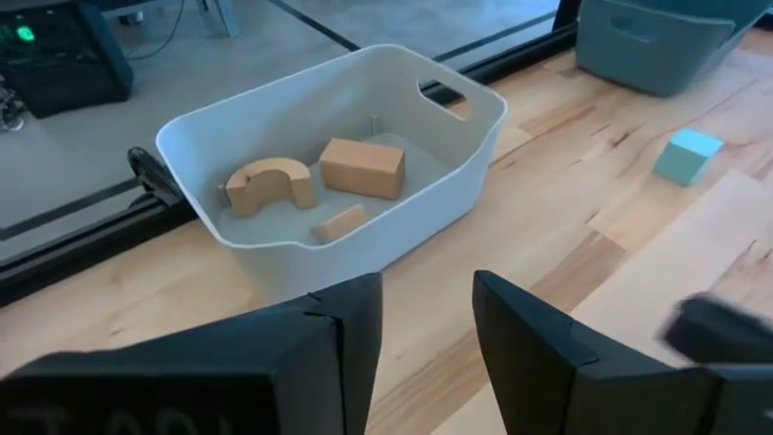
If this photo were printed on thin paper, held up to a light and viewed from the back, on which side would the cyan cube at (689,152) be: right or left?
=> left
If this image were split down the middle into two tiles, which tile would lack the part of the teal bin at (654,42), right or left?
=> left
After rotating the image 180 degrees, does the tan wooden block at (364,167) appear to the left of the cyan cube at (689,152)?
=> no
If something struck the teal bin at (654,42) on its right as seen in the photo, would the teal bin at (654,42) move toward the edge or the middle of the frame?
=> the middle
